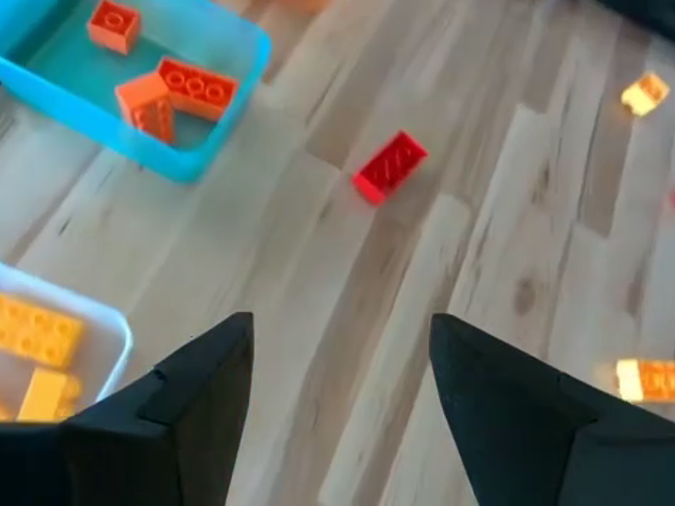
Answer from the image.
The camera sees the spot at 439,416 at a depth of 0.361 m.
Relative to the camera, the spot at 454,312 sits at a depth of 0.392 m.
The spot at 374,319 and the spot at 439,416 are 0.090 m apart.
